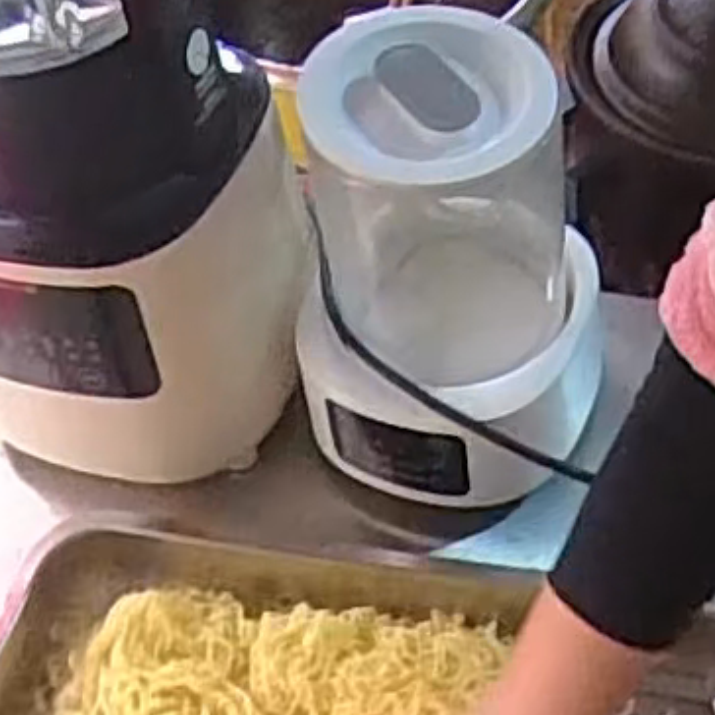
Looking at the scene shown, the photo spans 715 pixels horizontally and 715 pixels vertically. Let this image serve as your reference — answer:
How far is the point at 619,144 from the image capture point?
0.779 metres

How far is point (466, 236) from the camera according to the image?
703mm

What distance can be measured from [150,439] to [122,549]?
65 millimetres

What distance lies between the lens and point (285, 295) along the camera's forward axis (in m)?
0.726

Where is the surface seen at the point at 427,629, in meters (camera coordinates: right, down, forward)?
(0.036, 0.136, 0.623)

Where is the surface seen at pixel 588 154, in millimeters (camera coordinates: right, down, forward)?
(158, -139, 817)

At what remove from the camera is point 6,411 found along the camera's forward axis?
70.4cm

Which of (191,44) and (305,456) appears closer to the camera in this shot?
(191,44)

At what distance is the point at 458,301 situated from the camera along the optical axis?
2.248ft

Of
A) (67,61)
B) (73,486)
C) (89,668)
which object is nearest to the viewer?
(67,61)

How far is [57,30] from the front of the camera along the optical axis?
1.793ft

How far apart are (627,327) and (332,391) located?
21.2cm

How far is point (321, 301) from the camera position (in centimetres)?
67.9

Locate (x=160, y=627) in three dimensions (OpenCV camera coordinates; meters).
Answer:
(-0.099, 0.136, 0.638)

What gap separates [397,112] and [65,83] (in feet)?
0.505

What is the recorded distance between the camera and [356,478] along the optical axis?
71.0 centimetres

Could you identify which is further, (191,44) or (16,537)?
(16,537)

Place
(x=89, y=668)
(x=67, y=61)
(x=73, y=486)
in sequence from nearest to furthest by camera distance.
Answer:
(x=67, y=61) → (x=89, y=668) → (x=73, y=486)

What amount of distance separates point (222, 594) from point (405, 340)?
168 mm

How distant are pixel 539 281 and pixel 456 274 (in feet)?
0.156

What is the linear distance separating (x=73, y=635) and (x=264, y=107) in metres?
0.297

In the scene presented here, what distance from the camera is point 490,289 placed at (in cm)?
69.0
